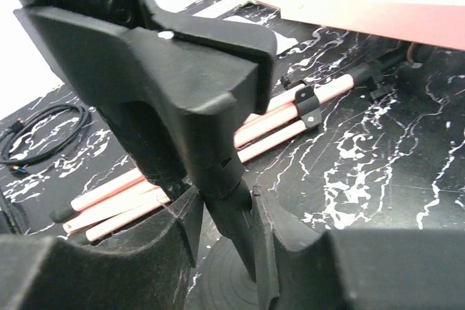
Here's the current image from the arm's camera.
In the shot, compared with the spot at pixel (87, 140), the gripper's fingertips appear lower.
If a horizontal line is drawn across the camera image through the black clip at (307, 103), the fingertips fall below it.
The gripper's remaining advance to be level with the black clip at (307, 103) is 7 in.
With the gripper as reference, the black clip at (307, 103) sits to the right.
